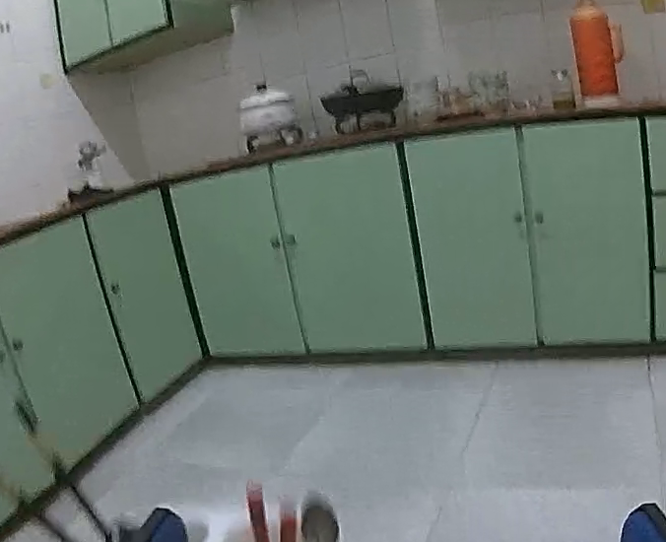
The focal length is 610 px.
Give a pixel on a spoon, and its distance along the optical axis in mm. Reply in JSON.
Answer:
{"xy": [318, 538], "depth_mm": 300}

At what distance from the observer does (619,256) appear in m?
1.635

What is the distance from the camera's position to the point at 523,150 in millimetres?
1664

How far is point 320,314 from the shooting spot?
2.108 meters

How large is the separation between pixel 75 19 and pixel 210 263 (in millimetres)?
1255

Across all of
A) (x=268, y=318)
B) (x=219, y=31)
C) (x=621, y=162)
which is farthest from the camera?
(x=219, y=31)

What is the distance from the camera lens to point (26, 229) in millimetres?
1608

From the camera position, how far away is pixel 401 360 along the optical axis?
2.055 meters

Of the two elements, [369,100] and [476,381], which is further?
[369,100]

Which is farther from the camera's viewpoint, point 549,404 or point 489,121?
point 489,121

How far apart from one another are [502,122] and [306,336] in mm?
1011

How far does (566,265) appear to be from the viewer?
67.34 inches

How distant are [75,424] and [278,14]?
1.778 meters

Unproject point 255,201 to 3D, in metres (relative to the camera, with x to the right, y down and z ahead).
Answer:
(-0.268, -0.241, 2.074)

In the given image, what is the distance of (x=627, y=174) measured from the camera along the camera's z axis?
1.557 m

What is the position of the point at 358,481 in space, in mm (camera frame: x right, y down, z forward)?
(55, 505, 1396)

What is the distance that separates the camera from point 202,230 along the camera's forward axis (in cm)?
220.0

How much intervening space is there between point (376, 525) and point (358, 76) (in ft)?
4.854
